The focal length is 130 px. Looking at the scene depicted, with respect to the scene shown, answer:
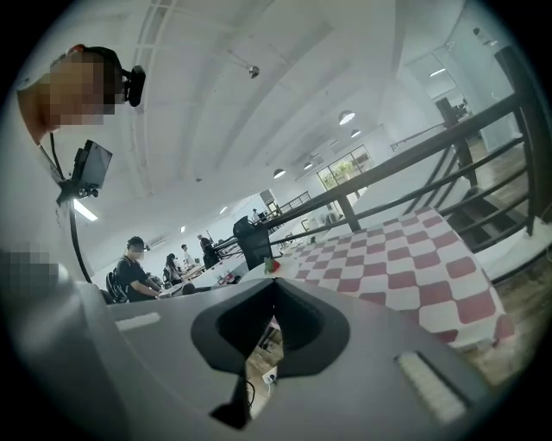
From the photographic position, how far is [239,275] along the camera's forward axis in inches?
55.02

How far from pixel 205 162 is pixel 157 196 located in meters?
2.04

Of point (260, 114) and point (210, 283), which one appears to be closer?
point (210, 283)

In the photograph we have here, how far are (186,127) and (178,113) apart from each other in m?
0.45

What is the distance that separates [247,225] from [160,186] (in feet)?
14.41

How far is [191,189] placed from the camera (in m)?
4.16

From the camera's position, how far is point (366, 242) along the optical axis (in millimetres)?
584

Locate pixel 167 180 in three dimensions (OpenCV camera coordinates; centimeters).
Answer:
(-357.0, -122.5, 350.2)

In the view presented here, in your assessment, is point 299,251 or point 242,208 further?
point 242,208

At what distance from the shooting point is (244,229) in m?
1.28

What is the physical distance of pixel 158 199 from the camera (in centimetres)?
348.3

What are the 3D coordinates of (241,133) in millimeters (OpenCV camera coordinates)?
(-1088, -2650, 3602)

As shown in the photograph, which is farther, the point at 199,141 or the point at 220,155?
the point at 220,155

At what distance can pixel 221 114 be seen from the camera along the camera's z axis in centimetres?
263.6

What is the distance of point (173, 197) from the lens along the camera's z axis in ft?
12.48

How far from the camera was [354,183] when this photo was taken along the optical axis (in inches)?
28.05

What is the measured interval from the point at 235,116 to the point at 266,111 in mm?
944
